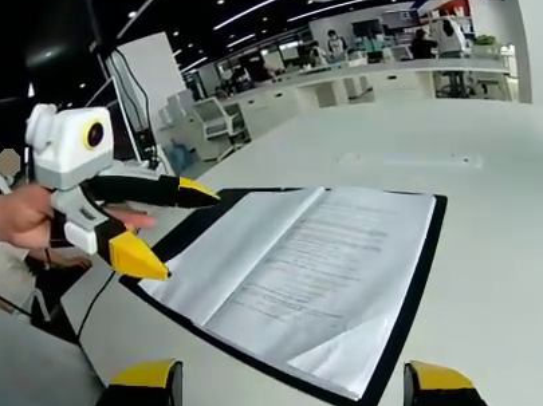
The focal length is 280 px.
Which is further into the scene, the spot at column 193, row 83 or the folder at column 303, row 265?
The spot at column 193, row 83
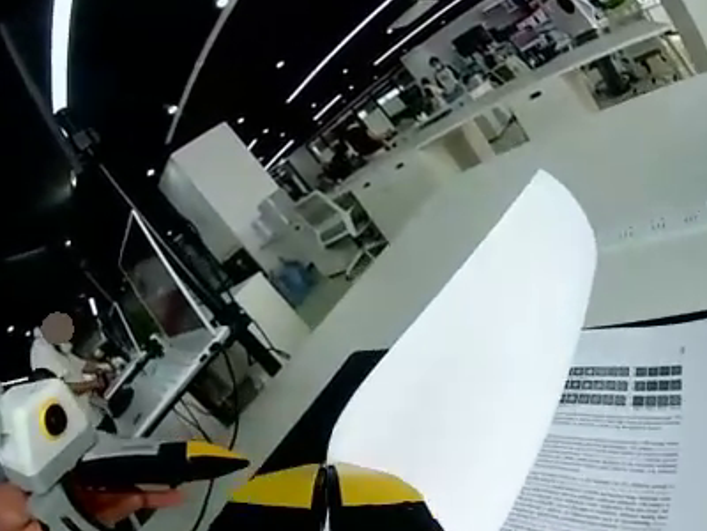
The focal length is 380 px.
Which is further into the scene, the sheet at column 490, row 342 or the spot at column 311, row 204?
The spot at column 311, row 204
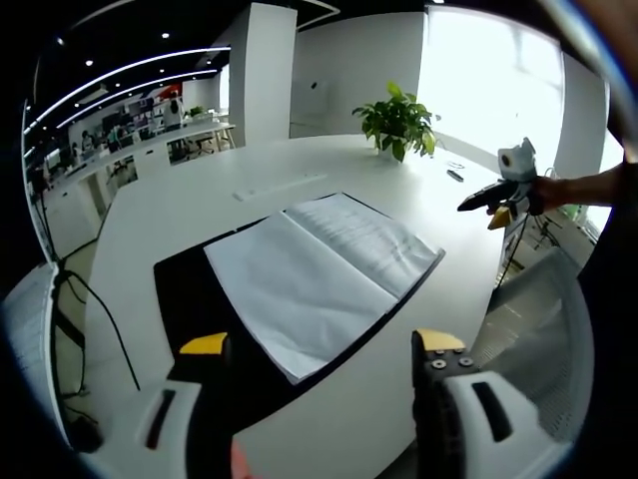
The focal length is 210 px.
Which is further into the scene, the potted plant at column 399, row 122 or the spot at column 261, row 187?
The potted plant at column 399, row 122
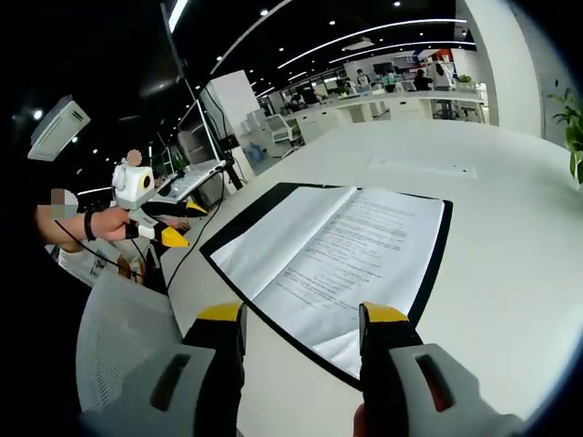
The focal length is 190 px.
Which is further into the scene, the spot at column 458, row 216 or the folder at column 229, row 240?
The folder at column 229, row 240
